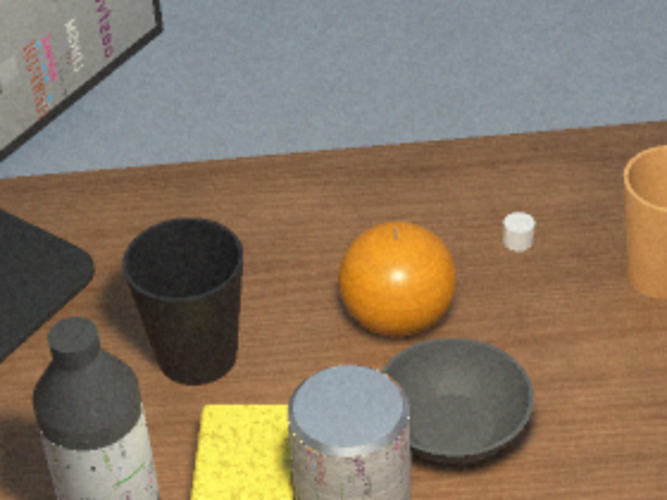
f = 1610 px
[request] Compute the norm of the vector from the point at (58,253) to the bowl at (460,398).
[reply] 33.6cm
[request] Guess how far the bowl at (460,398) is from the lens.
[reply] 111.4cm
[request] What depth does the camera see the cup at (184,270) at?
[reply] 114.6cm
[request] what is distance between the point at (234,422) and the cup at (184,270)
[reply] 13.3cm
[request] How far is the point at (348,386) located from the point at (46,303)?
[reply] 30.8cm
